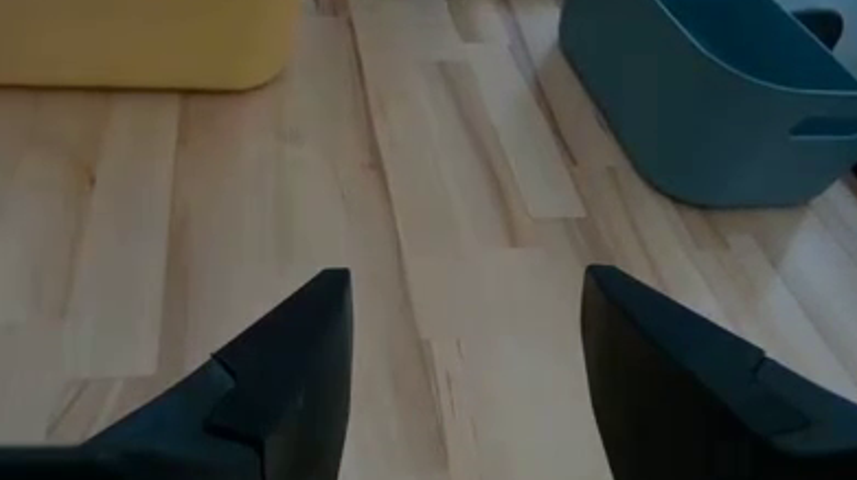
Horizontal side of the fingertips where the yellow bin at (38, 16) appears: left
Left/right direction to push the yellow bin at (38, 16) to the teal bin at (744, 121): right.
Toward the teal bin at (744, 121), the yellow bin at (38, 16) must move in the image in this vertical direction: down.
